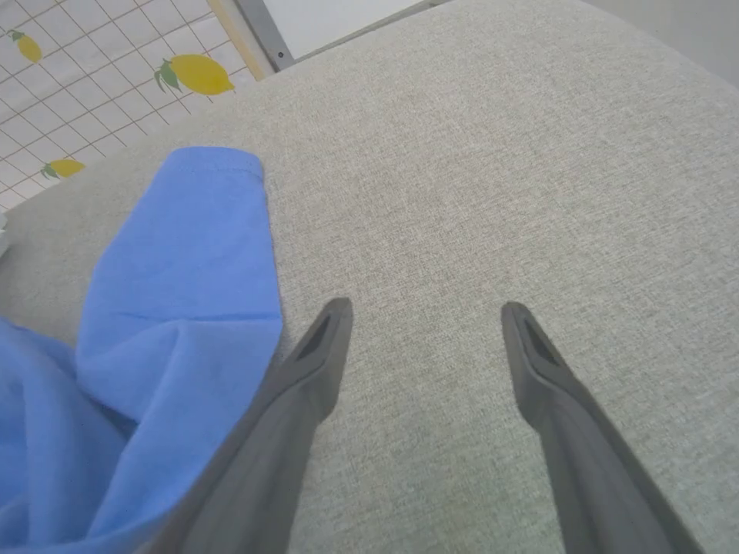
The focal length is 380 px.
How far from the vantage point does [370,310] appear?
162 mm

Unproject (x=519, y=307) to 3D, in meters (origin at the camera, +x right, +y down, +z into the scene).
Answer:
(0.041, 0.008, 0.099)

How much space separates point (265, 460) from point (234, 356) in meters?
0.091

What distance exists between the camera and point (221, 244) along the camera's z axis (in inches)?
7.66

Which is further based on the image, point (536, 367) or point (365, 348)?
point (365, 348)

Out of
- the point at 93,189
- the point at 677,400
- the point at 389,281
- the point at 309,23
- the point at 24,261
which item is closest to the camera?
the point at 677,400

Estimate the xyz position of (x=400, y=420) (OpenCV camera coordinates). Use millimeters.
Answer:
(12, 52, 137)

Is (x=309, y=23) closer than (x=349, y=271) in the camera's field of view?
No

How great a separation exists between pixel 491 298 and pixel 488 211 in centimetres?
4.6

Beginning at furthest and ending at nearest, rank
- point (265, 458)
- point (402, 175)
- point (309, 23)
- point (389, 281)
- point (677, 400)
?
point (309, 23) > point (402, 175) > point (389, 281) > point (677, 400) > point (265, 458)

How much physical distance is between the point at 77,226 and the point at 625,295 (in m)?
0.318

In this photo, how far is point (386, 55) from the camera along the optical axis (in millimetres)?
270

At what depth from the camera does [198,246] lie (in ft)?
0.642

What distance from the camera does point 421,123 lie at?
21.6 cm

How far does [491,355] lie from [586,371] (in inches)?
1.32

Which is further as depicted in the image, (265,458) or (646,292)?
(646,292)

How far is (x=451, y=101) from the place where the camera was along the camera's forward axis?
219 mm

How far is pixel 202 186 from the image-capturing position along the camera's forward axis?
21.5cm

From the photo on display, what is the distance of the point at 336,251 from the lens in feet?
0.598

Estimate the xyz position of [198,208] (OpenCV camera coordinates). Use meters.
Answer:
(-0.088, -0.036, 0.208)

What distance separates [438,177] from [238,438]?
0.511 feet

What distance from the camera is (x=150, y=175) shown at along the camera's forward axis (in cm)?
27.4

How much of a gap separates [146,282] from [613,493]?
0.635 ft
